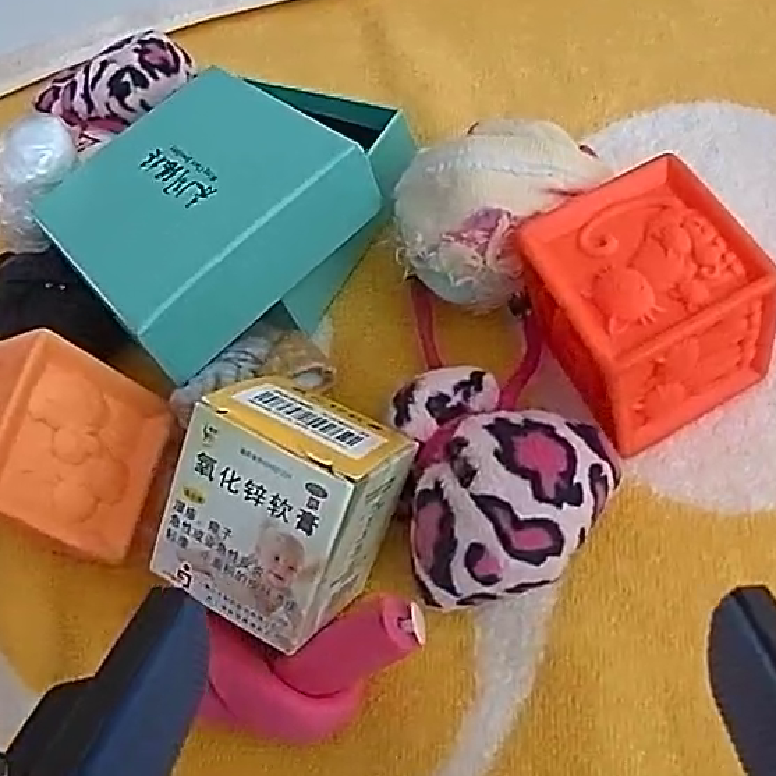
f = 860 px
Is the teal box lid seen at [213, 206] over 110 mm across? No.
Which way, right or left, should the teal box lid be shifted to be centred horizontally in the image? Right.
